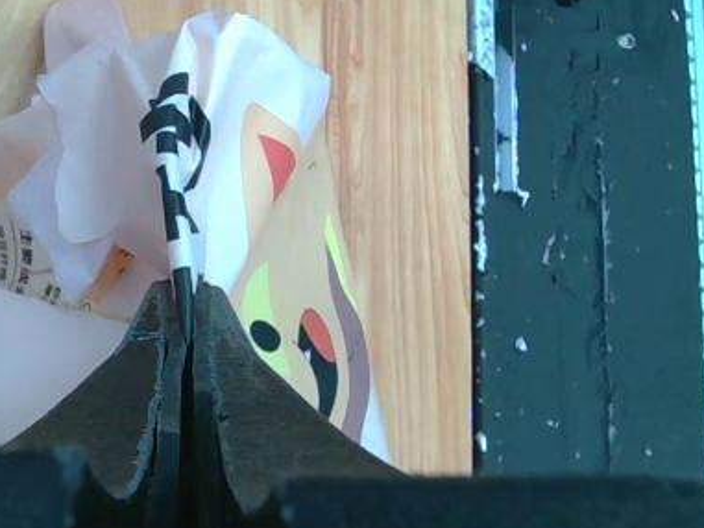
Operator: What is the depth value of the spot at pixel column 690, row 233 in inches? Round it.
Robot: Somewhere near 16 inches.
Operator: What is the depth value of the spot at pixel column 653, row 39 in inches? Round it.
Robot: Somewhere near 16 inches.
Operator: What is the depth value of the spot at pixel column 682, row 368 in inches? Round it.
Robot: Somewhere near 15 inches.
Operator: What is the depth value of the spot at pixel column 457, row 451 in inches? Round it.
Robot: Somewhere near 13 inches.
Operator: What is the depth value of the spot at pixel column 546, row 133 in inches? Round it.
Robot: Somewhere near 15 inches.
